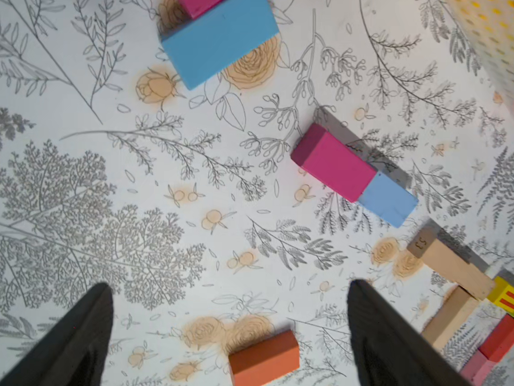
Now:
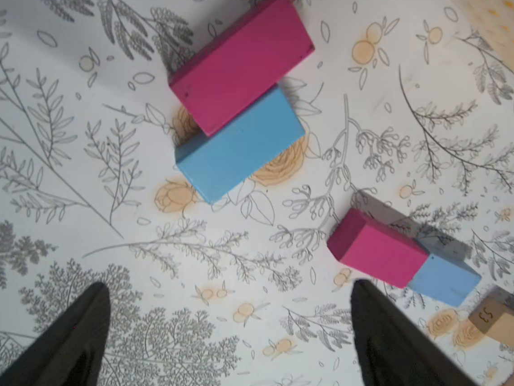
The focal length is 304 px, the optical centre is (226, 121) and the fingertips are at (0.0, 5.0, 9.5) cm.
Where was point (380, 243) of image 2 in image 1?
[336, 154]
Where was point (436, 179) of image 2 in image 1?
[385, 106]
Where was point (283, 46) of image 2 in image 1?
out of view
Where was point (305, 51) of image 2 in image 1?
out of view
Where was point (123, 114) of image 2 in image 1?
out of view
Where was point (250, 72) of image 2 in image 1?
out of view
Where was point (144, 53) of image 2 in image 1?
out of view
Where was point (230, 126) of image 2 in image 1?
[213, 11]
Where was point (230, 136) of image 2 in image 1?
[213, 21]
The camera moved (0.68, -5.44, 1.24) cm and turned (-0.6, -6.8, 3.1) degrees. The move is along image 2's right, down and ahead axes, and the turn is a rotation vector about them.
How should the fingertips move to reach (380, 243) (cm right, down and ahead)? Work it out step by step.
In image 1: (336, 154)
Lens distortion: small
Corrected for the turn = (336, 154) rotated by (0.6, 6.8, -3.1) degrees = (380, 145)
Shift in y = 145 - 243 = -98 px
Pixels from centre = 145 - 121 = 24 px
Depth = (focal length * move down - pixels from centre * move ahead) / shift = (304 * (-5.44) - 24 * 1.24) / (-98) = (-1653.76 - 29.76) / (-98) = -1683.52 / (-98) = 17.2 cm
Right of the camera: about 8.8 cm
Down from the camera: about 6.4 cm
Offset = (right, down, depth) - fingertips = (8.8, 6.4, 17.2) - (0.0, 5.0, 9.5) = (8.8, 1.4, 7.7) cm
Between the fingers? no
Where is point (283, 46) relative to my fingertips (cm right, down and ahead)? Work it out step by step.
In image 1: out of view, so can't triangulate
Estimated depth: about 13.0 cm
Right of the camera: about 2.5 cm
Down from the camera: about -3.0 cm
Offset = (right, down, depth) - fingertips = (2.5, -3.0, 13.0) - (0.0, 5.0, 9.5) = (2.5, -8.0, 3.5) cm
Between the fingers? no
